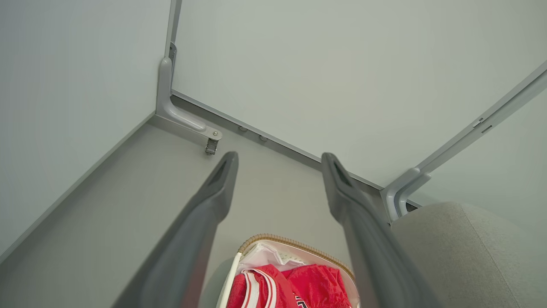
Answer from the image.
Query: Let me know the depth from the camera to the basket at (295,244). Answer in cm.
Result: roughly 44.8 cm
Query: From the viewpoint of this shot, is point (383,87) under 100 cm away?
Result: yes
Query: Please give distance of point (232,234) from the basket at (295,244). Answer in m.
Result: roughly 0.191 m
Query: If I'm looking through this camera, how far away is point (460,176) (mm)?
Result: roughly 795 mm
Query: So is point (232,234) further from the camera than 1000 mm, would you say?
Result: no
